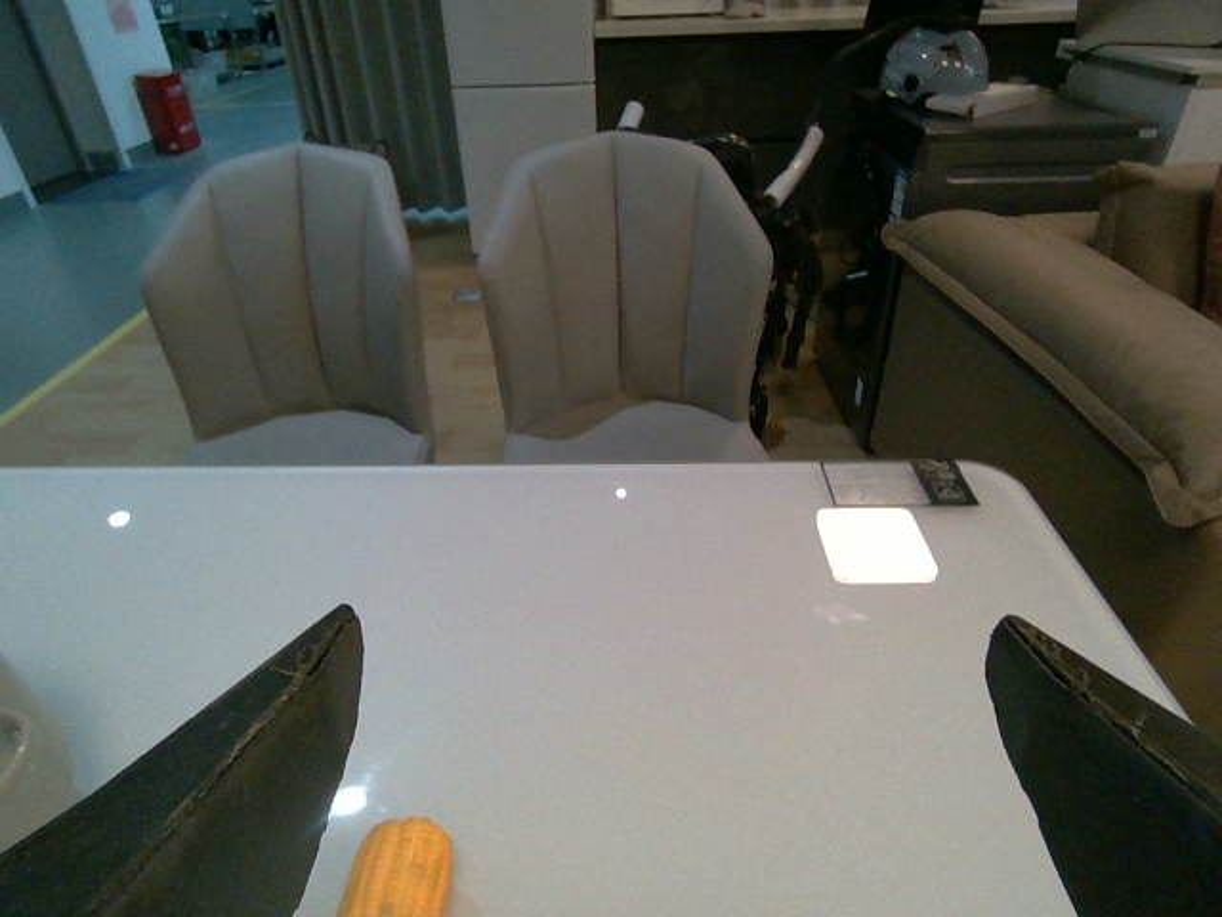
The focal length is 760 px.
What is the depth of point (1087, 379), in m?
1.084
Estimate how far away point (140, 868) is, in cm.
6.0
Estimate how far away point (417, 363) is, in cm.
114.5
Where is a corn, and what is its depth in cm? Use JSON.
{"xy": [405, 858], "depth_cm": 37.6}
